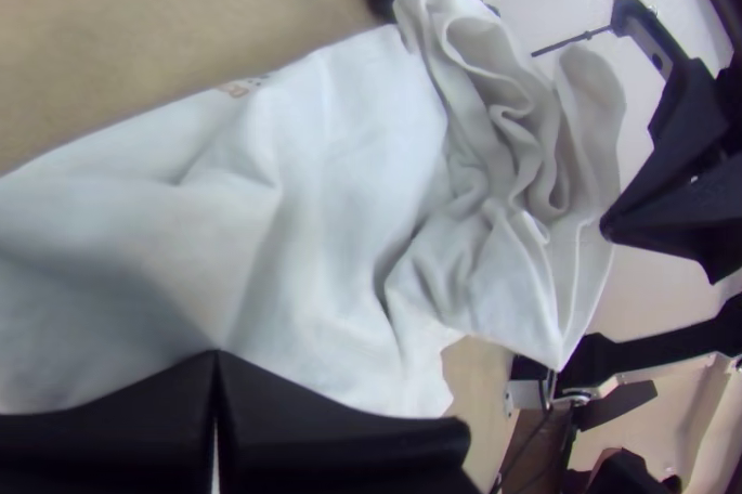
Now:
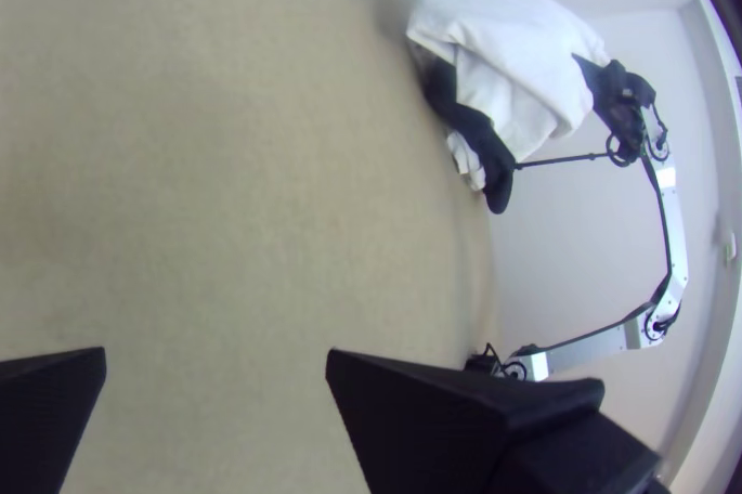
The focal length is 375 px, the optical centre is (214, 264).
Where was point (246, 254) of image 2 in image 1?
out of view
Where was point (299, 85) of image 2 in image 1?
[45, 93]
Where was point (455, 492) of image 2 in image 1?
on the gripper
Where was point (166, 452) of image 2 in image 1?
out of view
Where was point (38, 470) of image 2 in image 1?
on the gripper
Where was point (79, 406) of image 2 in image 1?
on the gripper
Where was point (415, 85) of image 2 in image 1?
out of view
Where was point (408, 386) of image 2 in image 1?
on the gripper
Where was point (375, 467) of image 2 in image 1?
on the gripper
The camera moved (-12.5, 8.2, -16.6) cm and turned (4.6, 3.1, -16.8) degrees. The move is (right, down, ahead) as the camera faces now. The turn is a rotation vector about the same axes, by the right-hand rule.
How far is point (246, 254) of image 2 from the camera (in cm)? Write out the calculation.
In image 1: out of view, so can't triangulate
Estimated depth: about 25.1 cm
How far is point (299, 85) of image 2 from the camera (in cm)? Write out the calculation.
In image 1: (45, 93)
Lens distortion: too large to triangulate
Estimated depth: about 29.2 cm
